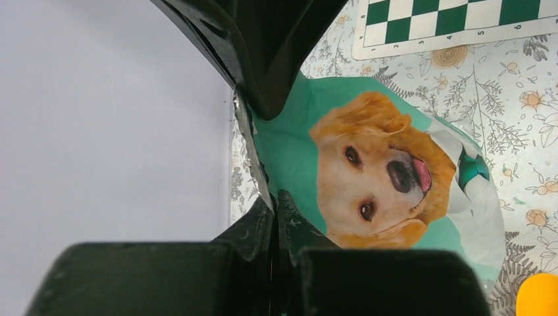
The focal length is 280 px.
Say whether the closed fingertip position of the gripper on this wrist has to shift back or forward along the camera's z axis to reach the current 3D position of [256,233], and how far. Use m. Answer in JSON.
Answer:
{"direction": "back", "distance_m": 0.061}

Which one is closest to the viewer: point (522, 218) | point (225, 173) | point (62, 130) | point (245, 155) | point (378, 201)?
point (378, 201)

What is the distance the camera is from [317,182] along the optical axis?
6.52 inches

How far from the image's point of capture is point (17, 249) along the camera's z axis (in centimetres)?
40.7

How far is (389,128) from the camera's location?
197mm

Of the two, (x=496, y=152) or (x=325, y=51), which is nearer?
(x=496, y=152)

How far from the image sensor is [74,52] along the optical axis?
1.564 ft

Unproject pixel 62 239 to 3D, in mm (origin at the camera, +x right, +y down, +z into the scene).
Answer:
(-349, 125, 447)

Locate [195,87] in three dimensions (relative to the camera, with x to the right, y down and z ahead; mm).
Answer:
(-198, -173, 661)

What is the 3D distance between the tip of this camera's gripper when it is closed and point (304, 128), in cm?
4.4

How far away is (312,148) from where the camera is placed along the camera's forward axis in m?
0.167

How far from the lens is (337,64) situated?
1.684 ft

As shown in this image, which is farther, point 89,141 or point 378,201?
point 89,141

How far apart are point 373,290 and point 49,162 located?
1.825 ft

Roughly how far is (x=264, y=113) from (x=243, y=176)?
0.535 m

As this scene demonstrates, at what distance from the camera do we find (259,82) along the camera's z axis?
108 mm

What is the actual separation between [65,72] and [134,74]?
114 millimetres

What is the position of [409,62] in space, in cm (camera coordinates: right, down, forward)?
(19.8, -15.2, 43.1)

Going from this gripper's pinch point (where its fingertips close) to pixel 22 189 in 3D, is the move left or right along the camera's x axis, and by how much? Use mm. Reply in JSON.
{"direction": "left", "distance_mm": 381}

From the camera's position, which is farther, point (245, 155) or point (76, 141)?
point (245, 155)

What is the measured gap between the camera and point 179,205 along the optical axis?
60.6cm

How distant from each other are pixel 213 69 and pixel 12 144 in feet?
1.385

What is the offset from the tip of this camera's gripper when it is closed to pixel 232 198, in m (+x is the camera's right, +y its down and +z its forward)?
(-0.112, 0.071, 0.528)

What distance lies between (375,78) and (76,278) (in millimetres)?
492

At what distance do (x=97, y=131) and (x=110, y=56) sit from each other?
0.146 m

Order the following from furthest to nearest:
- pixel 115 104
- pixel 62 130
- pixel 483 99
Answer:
pixel 115 104
pixel 62 130
pixel 483 99

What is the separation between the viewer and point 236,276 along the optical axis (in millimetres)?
45
